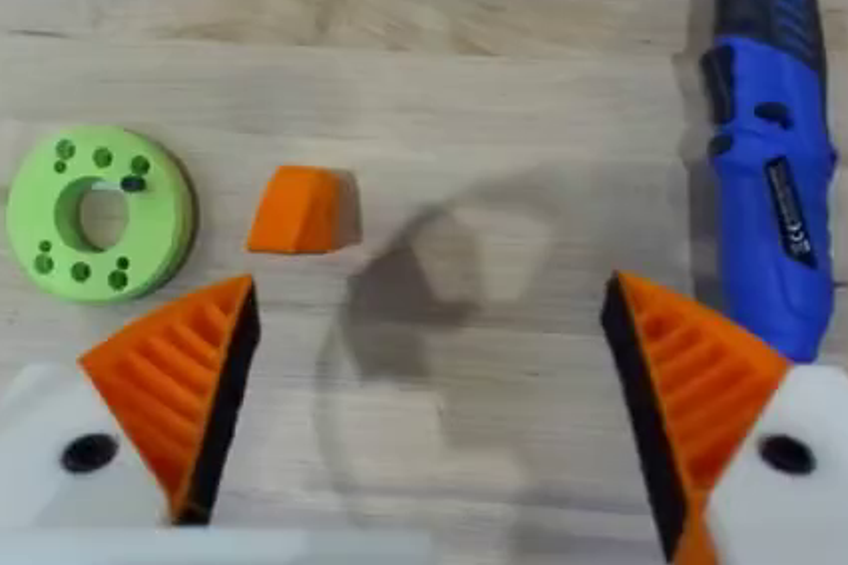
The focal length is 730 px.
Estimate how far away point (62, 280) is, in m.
0.360
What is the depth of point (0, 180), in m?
0.382
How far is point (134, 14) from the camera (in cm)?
37.6
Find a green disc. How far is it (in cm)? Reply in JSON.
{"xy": [94, 158], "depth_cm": 36.0}
